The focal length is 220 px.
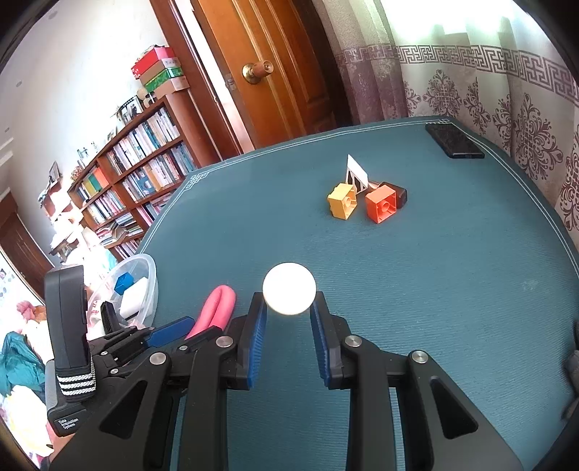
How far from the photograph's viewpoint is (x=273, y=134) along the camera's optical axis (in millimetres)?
625

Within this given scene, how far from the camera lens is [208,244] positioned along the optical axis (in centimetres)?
30.5

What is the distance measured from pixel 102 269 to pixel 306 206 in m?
2.47

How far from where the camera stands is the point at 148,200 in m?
1.24

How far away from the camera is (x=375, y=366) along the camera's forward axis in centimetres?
6.2

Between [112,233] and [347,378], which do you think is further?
[112,233]

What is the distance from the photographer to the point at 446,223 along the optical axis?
202 millimetres

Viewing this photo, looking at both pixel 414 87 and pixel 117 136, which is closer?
pixel 414 87

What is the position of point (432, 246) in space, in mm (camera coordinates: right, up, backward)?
(148, -5, -191)

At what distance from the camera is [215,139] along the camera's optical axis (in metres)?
1.14

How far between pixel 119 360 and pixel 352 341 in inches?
6.61

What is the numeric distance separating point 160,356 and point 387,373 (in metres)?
0.08

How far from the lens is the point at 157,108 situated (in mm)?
858

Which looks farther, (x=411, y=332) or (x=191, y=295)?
(x=191, y=295)

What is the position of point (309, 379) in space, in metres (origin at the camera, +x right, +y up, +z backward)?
(0.015, -0.100, -0.138)

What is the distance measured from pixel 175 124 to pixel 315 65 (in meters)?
0.75

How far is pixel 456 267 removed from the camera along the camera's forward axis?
0.544 ft

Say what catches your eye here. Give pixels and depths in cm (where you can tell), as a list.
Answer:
- white squeeze tube (288,294): 10.9 cm
- patterned curtain (507,94)
- black phone (454,140): 29.4 cm
- small dark bottle (402,194): 23.4 cm
